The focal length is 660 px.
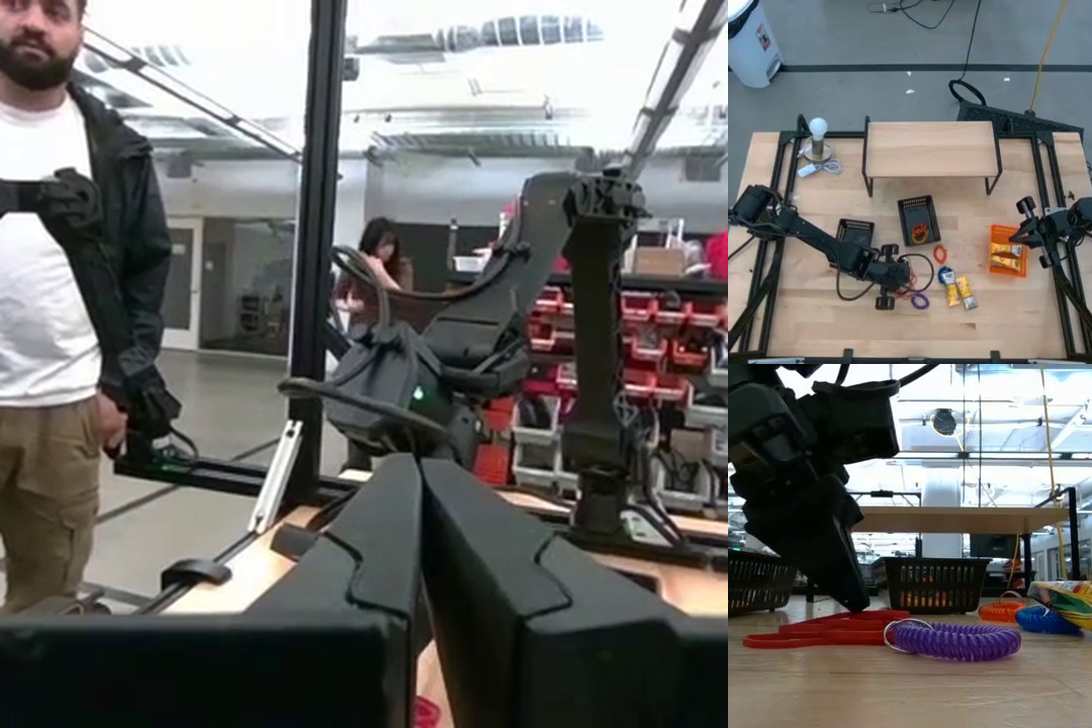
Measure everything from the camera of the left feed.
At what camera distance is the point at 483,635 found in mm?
69

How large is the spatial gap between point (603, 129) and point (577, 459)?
4.181 metres

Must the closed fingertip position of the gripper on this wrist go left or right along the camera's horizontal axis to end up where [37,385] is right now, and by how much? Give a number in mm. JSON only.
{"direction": "left", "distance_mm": 550}

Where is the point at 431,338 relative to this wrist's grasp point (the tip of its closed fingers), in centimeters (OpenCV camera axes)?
(4.1, -3.8, 37.4)

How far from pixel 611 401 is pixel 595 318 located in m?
0.096

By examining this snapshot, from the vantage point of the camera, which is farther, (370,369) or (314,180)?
(314,180)

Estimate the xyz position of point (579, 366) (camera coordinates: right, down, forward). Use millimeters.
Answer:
(229, 3, 700)

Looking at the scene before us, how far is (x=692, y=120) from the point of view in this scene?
412.4 centimetres

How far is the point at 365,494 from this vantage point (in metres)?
0.088

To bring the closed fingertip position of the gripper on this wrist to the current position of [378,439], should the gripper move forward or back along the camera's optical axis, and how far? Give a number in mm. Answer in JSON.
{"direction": "forward", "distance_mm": 302}

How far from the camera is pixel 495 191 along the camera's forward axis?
14.891ft

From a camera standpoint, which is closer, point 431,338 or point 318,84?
point 431,338

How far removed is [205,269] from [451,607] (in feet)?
16.621

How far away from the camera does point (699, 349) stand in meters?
2.156

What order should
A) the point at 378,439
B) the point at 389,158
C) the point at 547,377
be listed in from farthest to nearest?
the point at 389,158, the point at 547,377, the point at 378,439

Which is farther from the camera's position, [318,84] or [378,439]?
[318,84]

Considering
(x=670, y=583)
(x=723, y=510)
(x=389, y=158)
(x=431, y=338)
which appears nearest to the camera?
(x=431, y=338)

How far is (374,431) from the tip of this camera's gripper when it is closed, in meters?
0.292

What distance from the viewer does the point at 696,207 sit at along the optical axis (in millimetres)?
4119

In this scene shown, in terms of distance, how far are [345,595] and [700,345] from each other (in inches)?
93.13

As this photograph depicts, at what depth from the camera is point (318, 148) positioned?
0.784 metres

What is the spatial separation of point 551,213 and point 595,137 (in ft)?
14.144

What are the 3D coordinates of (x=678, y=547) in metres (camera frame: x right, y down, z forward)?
(0.341, 0.199, 0.712)

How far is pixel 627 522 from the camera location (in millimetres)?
748

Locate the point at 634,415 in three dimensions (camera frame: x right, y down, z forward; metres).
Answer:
(0.302, 0.058, 0.736)

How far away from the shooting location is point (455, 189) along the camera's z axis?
4.569 meters
